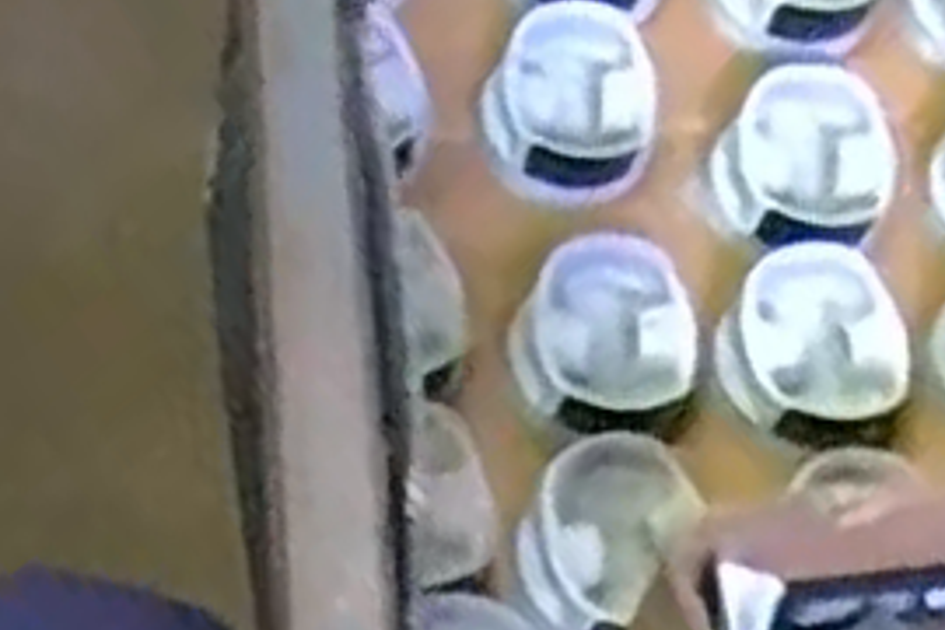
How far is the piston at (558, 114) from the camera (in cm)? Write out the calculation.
Endpoints: (572, 0), (572, 205)
Actual size ≈ 8.9 cm
Size in the image = 205 - 0 = 205 px
Focal length ≈ 2080 px
Distance = focal length × actual size / size in the image = 2080 × 8.9 / 205 = 90.3 cm
